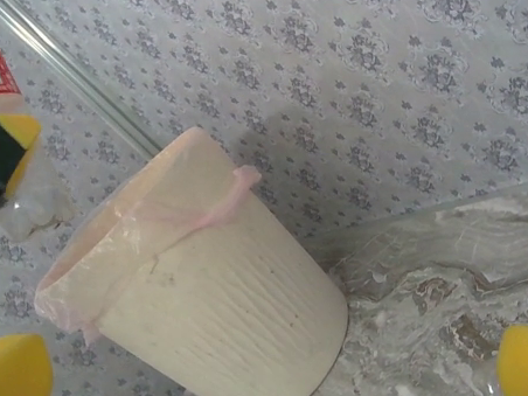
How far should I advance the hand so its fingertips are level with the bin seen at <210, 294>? I'd say 0.299 metres.
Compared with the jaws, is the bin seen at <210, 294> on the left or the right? Left, judging by the image.
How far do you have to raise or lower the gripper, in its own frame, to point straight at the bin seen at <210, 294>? Move 0.231 metres down.
